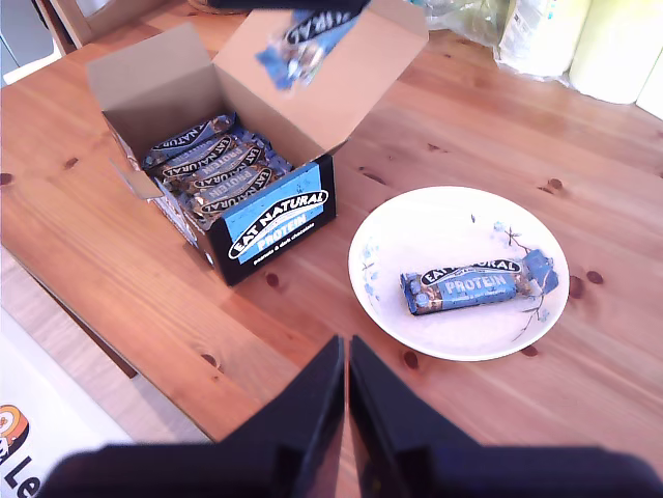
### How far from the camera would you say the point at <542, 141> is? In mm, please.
roughly 580 millimeters

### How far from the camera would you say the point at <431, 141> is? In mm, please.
roughly 592 millimeters

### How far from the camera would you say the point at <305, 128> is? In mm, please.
roughly 474 millimeters

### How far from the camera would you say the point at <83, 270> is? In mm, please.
roughly 492 millimeters

